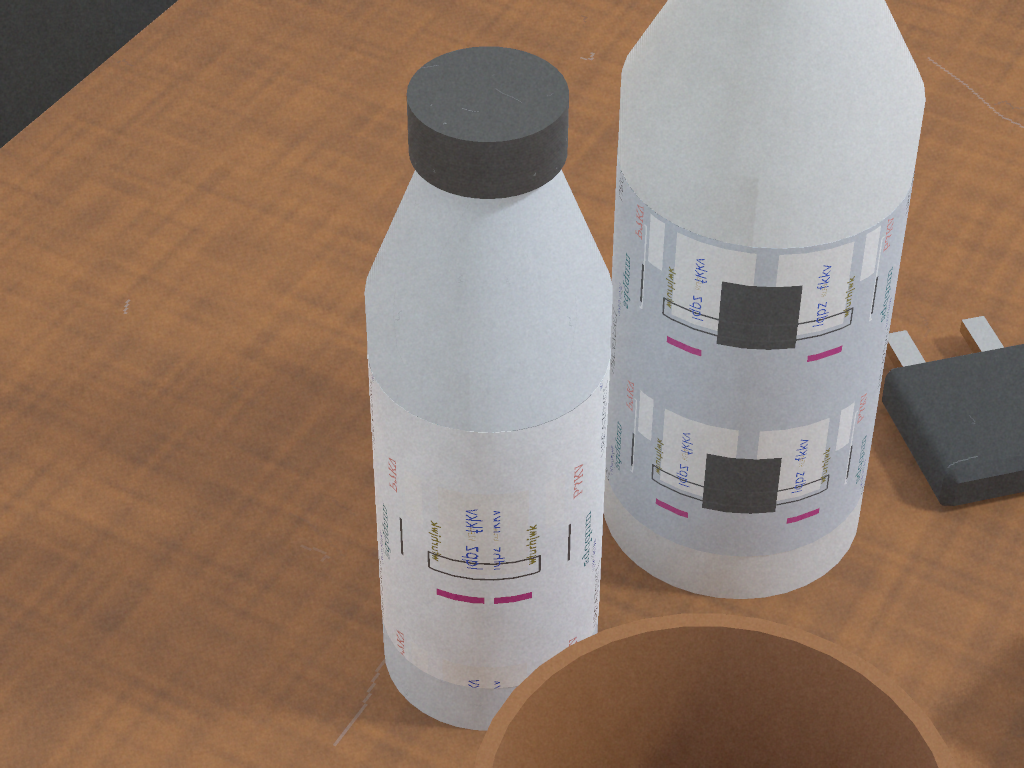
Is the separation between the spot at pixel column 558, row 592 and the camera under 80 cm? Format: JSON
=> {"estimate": true}
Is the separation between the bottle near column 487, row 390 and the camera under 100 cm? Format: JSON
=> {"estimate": true}
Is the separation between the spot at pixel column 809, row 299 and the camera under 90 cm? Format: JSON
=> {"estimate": true}
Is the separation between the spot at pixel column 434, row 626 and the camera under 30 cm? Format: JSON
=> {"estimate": false}
